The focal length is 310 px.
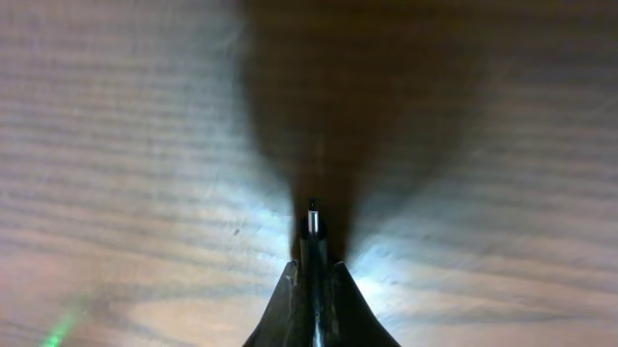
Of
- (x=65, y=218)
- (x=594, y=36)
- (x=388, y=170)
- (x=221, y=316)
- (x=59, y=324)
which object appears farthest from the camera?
(x=59, y=324)

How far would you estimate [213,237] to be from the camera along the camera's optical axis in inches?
3.71

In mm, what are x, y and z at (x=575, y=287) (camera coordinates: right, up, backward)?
(76, -33, -87)

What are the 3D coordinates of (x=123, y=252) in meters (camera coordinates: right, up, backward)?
(-0.062, -0.027, -0.105)

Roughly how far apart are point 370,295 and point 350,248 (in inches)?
0.94

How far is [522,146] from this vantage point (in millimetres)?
63

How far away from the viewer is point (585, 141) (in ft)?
0.200

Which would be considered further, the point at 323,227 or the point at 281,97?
the point at 323,227

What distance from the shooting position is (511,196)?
71mm

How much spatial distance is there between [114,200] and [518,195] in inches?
4.15

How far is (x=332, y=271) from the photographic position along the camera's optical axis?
0.289 ft

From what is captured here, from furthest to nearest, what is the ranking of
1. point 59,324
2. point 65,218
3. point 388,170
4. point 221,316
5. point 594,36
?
1. point 59,324
2. point 221,316
3. point 65,218
4. point 388,170
5. point 594,36

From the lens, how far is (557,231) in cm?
7.6

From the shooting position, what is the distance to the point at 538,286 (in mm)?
89

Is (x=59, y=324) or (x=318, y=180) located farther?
(x=59, y=324)

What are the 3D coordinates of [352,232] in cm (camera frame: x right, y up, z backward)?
(1.3, -1.7, -8.6)

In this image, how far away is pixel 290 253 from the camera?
94 mm

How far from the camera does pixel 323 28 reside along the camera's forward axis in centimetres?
5.6

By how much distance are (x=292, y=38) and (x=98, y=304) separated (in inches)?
5.45

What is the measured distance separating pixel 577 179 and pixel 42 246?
0.525 ft

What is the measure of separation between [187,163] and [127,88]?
0.070 feet

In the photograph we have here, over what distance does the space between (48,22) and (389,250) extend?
94 millimetres
